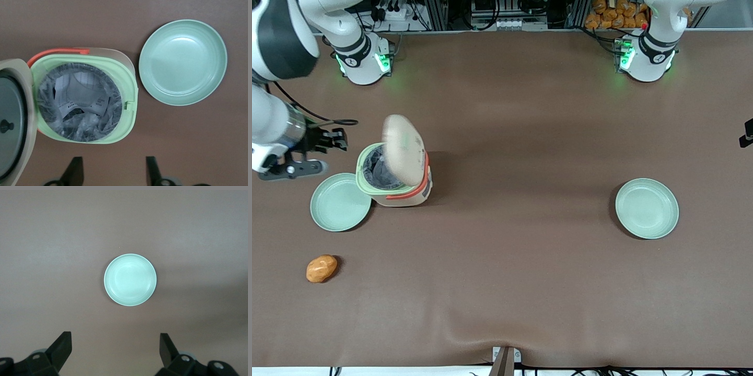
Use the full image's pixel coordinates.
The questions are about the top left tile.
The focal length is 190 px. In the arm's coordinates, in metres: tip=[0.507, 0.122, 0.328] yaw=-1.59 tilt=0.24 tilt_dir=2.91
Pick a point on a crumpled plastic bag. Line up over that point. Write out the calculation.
Crumpled plastic bag: at (81, 109)
Where the gripper would land: (127, 89)
Offset right in the image ≈ -0.084 m
Offset up in the image ≈ -0.042 m
Image right, in the arm's axes = (cos(yaw), sin(yaw)) = (cos(-1.59), sin(-1.59)) = (-0.019, -1.000)
Image up, in the arm's axes = (-sin(yaw), cos(yaw)) = (1.000, -0.019)
Move = offset right · image right + offset up · image up = -0.084 · (-0.019, -1.000) + (-0.042) · (1.000, -0.019) = (-0.040, 0.085) m
Target = tip + move = (0.507, 0.122) + (-0.040, 0.085) = (0.467, 0.207) m
Distance to move = √((-0.040)² + 0.085²) = 0.094 m
Lined up to begin with (within 0.02 m)? 0.094 ≥ 0.02, so no
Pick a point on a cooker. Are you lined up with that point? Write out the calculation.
Cooker: at (85, 98)
Where the gripper would land: (127, 89)
Offset right in the image ≈ -0.075 m
Offset up in the image ≈ -0.022 m
Image right, in the arm's axes = (cos(yaw), sin(yaw)) = (cos(-1.59), sin(-1.59)) = (-0.019, -1.000)
Image up, in the arm's axes = (-sin(yaw), cos(yaw)) = (1.000, -0.019)
Move = offset right · image right + offset up · image up = -0.075 · (-0.019, -1.000) + (-0.022) · (1.000, -0.019) = (-0.021, 0.075) m
Target = tip + move = (0.507, 0.122) + (-0.021, 0.075) = (0.486, 0.197) m
Distance to move = √((-0.021)² + 0.075²) = 0.078 m
Lined up (within 0.02 m)? 0.078 ≥ 0.02, so no
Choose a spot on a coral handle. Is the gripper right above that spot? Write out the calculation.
Coral handle: at (61, 50)
Where the gripper would land: (127, 89)
Offset right in the image ≈ -0.108 m
Offset up in the image ≈ 0.063 m
Image right, in the arm's axes = (cos(yaw), sin(yaw)) = (cos(-1.59), sin(-1.59)) = (-0.019, -1.000)
Image up, in the arm's axes = (-sin(yaw), cos(yaw)) = (1.000, -0.019)
Move = offset right · image right + offset up · image up = -0.108 · (-0.019, -1.000) + 0.063 · (1.000, -0.019) = (0.065, 0.107) m
Target = tip + move = (0.507, 0.122) + (0.065, 0.107) = (0.572, 0.229) m
Distance to move = √(0.065² + 0.107²) = 0.125 m
Lined up (within 0.02 m)? 0.125 ≥ 0.02, so no
